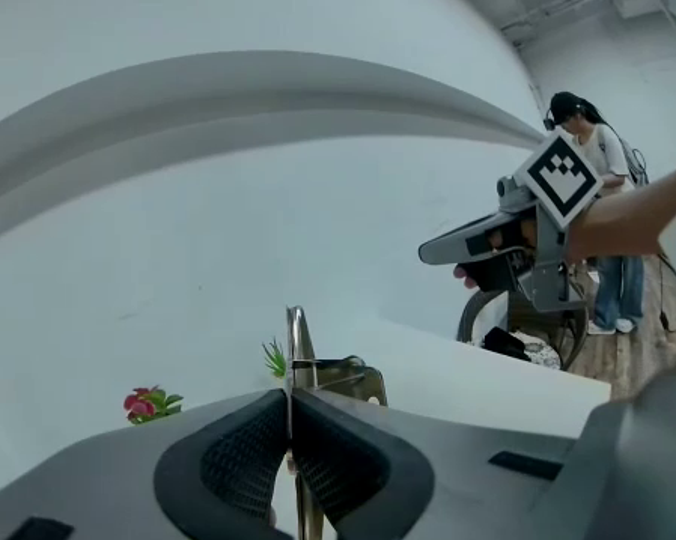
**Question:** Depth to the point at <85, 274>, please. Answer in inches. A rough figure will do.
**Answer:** 12 in

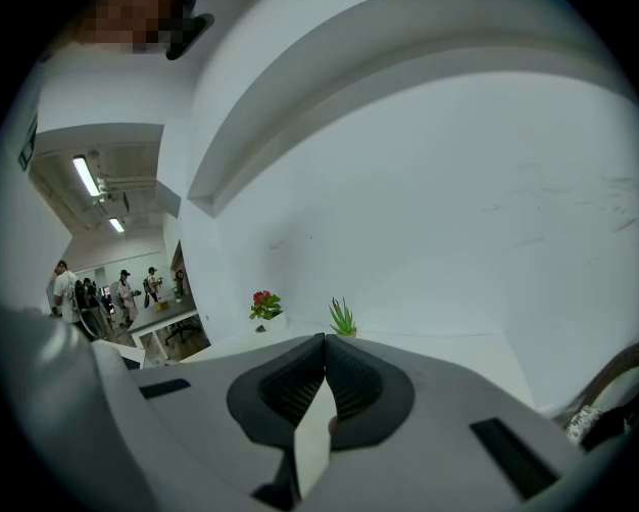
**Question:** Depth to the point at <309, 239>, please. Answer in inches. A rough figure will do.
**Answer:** 18 in

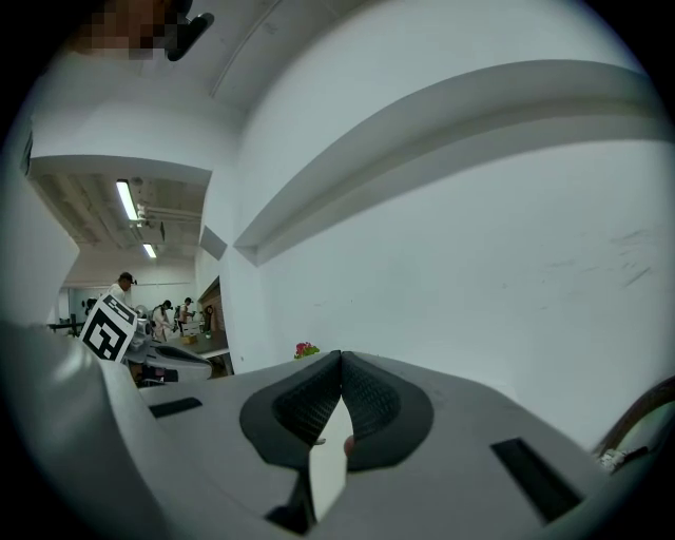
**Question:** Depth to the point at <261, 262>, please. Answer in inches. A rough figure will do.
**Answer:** 40 in

